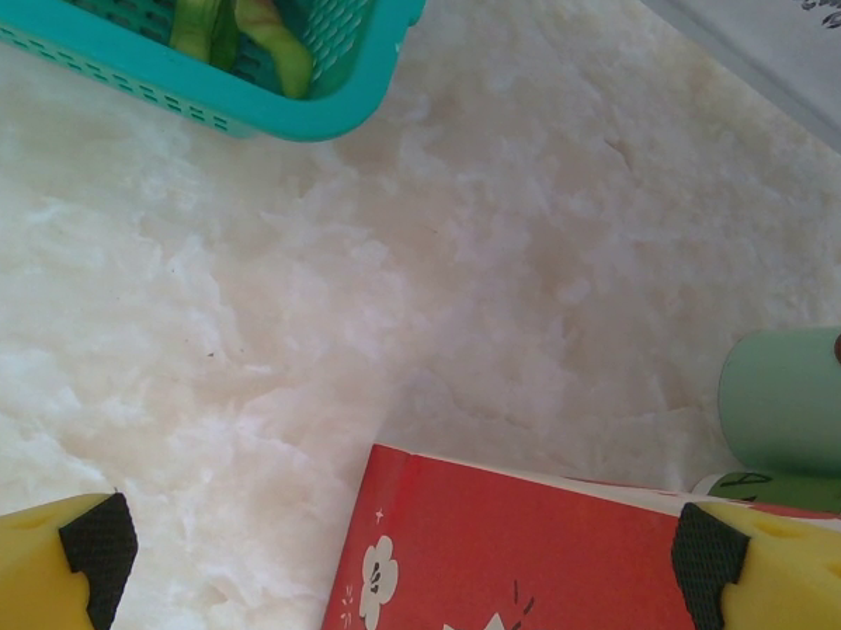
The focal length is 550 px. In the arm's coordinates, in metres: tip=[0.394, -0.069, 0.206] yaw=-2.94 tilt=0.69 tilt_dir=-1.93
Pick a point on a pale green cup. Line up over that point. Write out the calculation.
Pale green cup: at (788, 396)
Spot straight below the gripper: (246, 435)
Error right in the image: about 0.316 m
Error up in the image: about 0.019 m
Image right, in the arm's axes = (cos(yaw), sin(yaw)) = (cos(-2.94), sin(-2.94)) = (-0.980, -0.200)
Image up, in the arm's axes = (-sin(yaw), cos(yaw)) = (0.200, -0.980)
Move = error right * image right + error up * image up = 0.316 * (-0.980, -0.200) + 0.019 * (0.200, -0.980) = (-0.306, -0.082) m
New position = tip + move = (0.394, -0.069) + (-0.306, -0.082) = (0.088, -0.151) m
Length of the move = sqrt((-0.306)^2 + (-0.082)^2) = 0.317 m
Lined up before moving (within 0.02 m)? 0.317 >= 0.02, so no
